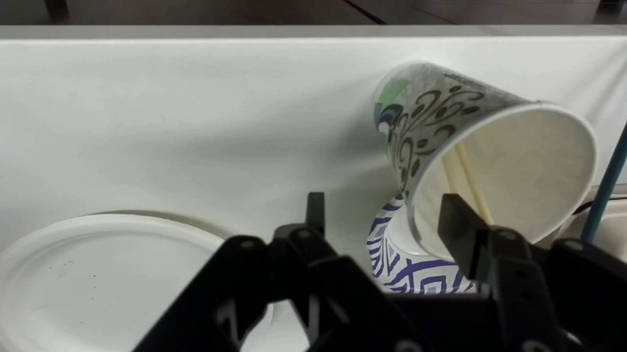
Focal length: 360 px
Determine whether the round white dish at column 113, row 278 is located at a distance greater than 16 inches from the camera.

no

Estimate the camera's range to the thin teal stick at column 609, row 181. Use inches.

around 10.2 inches

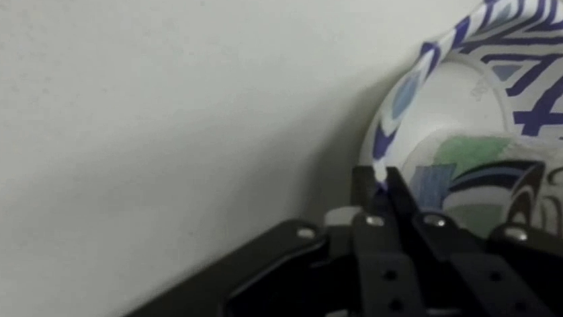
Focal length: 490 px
Determine whether the bowl at column 479, row 86 is located at a distance greater than 3.4 inches from the camera.

yes

Estimate the camera's range to the spot at pixel column 394, row 202. Use inches.

around 5.6 inches

